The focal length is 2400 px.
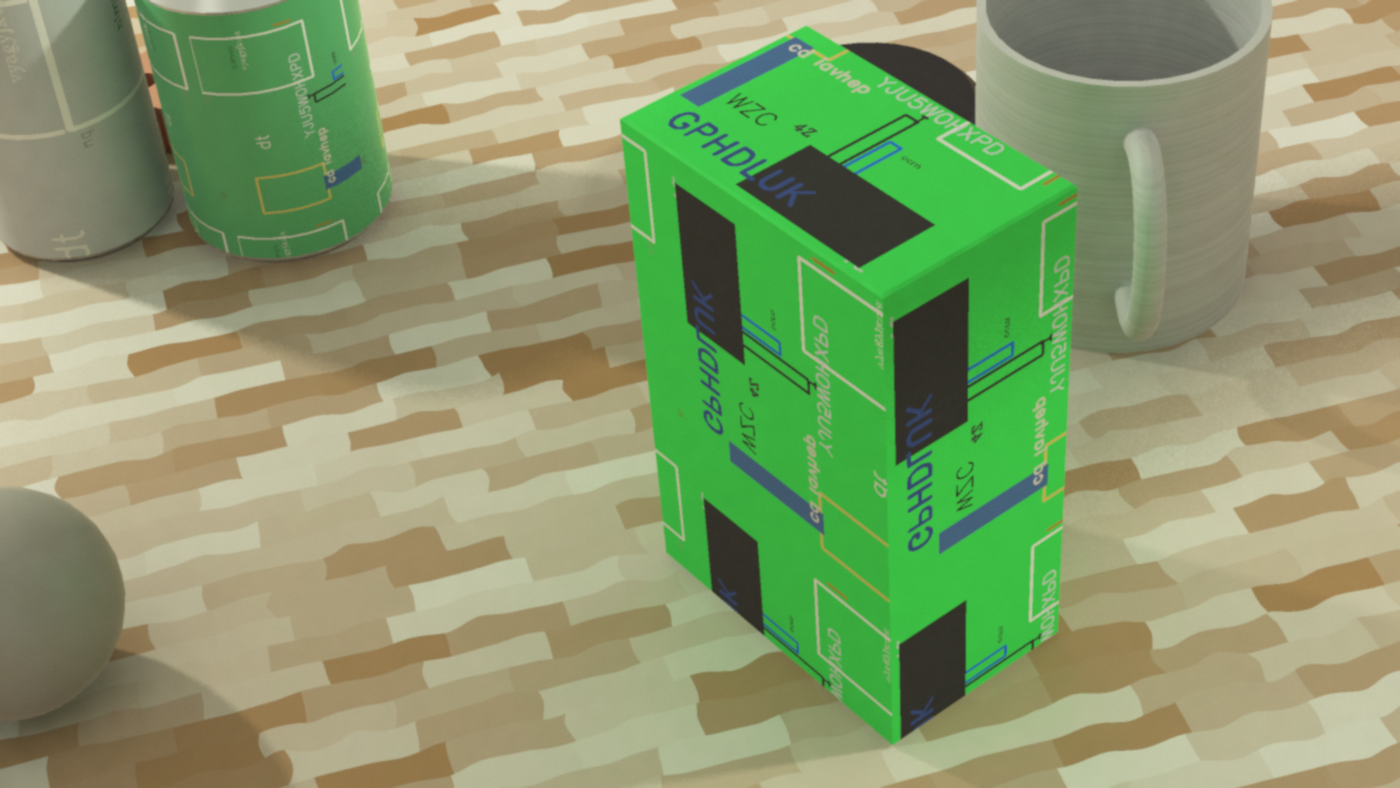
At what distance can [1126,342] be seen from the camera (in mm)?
781

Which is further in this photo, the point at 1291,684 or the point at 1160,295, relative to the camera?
the point at 1160,295

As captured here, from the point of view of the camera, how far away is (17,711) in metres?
0.668

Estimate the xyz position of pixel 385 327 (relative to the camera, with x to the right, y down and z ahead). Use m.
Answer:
(-0.108, -0.023, 0.820)

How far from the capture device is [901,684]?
0.651 m

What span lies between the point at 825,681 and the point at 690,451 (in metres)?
0.076

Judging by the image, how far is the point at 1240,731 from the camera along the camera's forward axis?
660 mm

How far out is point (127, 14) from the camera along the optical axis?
0.830m

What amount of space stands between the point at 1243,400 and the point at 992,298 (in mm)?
203

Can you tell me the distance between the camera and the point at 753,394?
0.634 metres

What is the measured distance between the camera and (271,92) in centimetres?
80.1

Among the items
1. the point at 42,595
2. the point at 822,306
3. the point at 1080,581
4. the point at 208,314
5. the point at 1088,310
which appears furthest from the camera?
the point at 208,314

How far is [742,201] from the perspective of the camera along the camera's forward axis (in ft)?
1.942

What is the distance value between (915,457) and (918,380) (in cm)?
2.5

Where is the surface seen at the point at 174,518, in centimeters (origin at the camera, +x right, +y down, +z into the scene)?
(-16.5, 3.9, 75.4)

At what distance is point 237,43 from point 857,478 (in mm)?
295

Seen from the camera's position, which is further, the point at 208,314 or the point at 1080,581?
the point at 208,314
